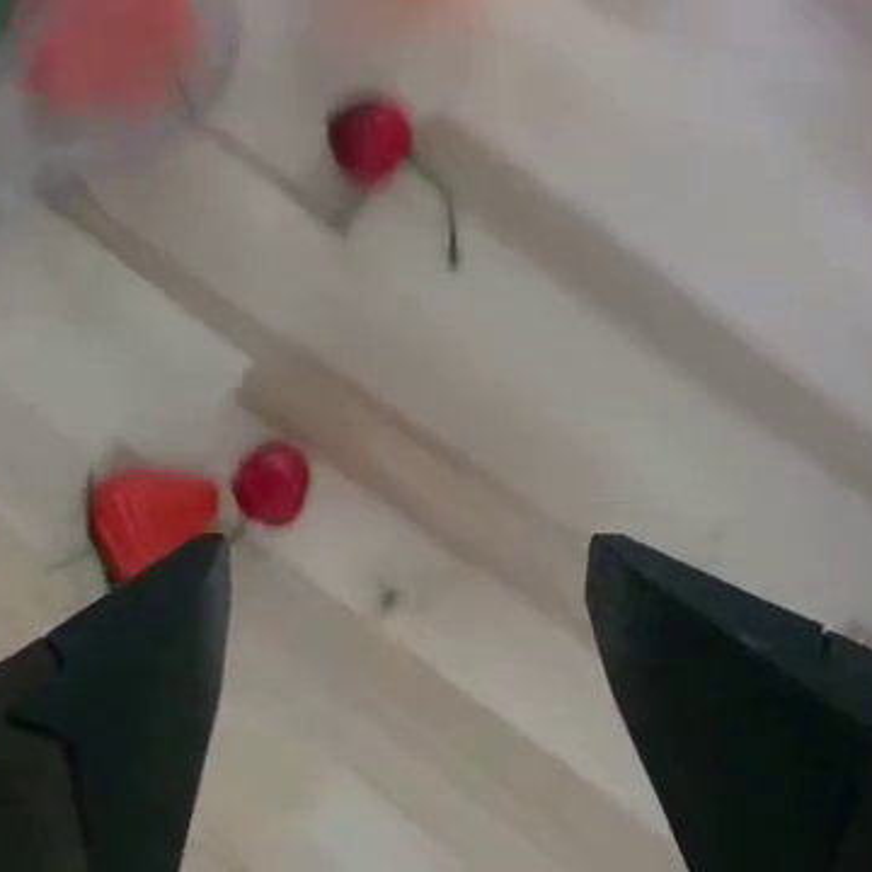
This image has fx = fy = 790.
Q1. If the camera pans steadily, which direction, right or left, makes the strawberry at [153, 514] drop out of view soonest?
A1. Right.

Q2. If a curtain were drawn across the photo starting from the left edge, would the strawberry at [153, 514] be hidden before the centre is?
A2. Yes.

